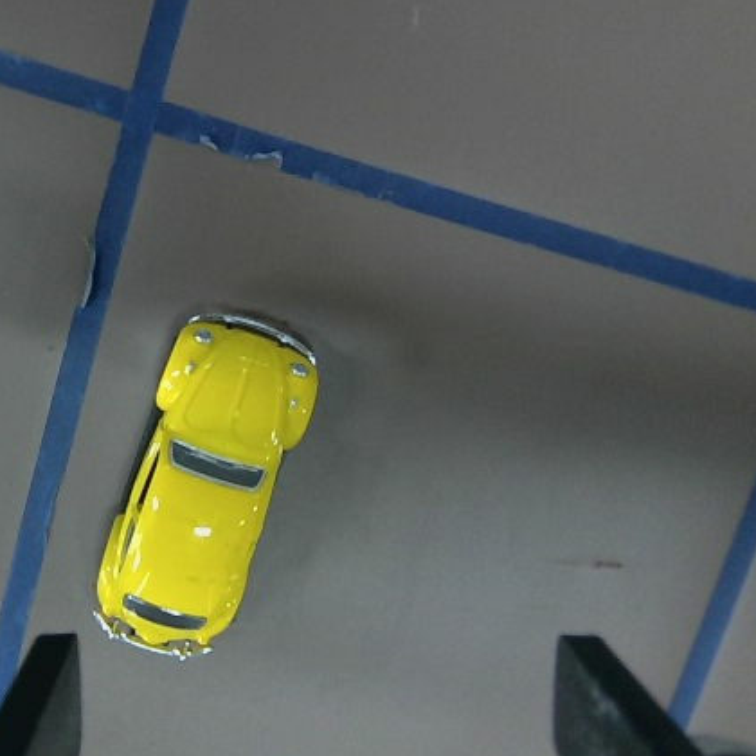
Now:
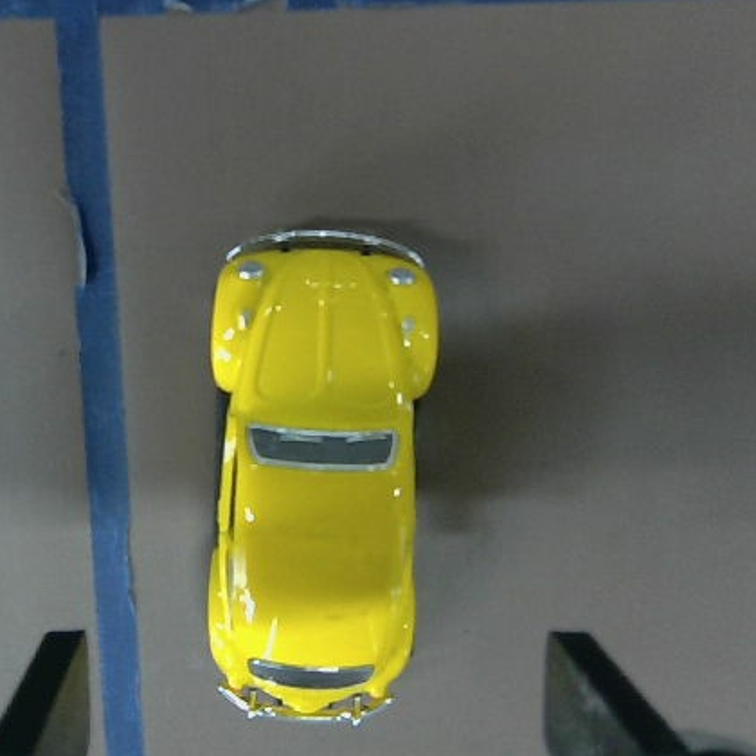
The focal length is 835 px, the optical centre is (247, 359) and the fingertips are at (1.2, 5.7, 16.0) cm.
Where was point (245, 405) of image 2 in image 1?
[174, 425]
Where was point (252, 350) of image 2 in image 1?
[189, 390]
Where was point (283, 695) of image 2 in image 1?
[138, 626]
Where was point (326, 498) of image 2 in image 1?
[209, 501]
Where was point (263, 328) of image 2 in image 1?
[201, 377]
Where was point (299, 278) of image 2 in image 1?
[234, 350]
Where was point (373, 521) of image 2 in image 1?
[235, 524]
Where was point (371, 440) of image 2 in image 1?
[249, 470]
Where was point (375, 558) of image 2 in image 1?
[229, 549]
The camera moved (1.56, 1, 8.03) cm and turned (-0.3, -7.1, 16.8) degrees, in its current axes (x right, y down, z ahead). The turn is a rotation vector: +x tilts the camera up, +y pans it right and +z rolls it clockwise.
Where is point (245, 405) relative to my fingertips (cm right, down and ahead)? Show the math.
Match in image 1: (174, 425)
Lens distortion: small
Corrected for the turn = (174, 425) rotated by (0.3, 7.1, -16.8) degrees = (298, 424)
Disparity in x = 298 - 245 = 53 px
Pixels from centre = 298 - 247 = 51 px
Depth = (focal length * move right - pixels from centre * move ahead) / disparity = (835 * 1.56 - 51 * 8.03) / 53 = (1302.6 - 409.53) / 53 = 893.07 / 53 = 16.9 cm
Right of the camera = (x - centre x) * depth / focal length = (245 - 247) * 16.9 / 835 = 0.0 cm
Down from the camera = (y - centre y) * depth / focal length = (405 - 359) * 16.9 / 835 = 0.9 cm
Offset = (right, down, depth) - fingertips = (0.0, 0.9, 16.9) - (1.2, 5.7, 16.0) = (-1.2, -4.8, 0.9) cm
Between the fingers? no
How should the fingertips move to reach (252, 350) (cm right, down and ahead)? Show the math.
Match in image 1: (189, 390)
Lens distortion: small
Corrected for the turn = (189, 390) rotated by (0.3, 7.1, -16.8) degrees = (302, 386)
Disparity in x = 302 - 252 = 50 px
Pixels from centre = 302 - 247 = 55 px
Depth = (focal length * move right - pixels from centre * move ahead) / disparity = (835 * 1.56 - 55 * 8.03) / 50 = (1302.6 - 441.65) / 50 = 860.95 / 50 = 17.2 cm
Right of the camera = (x - centre x) * depth / focal length = (252 - 247) * 17.2 / 835 = 0.1 cm
Down from the camera = (y - centre y) * depth / focal length = (350 - 359) * 17.2 / 835 = -0.2 cm
Offset = (right, down, depth) - fingertips = (0.1, -0.2, 17.2) - (1.2, 5.7, 16.0) = (-1.1, -5.9, 1.2) cm
Between the fingers? no
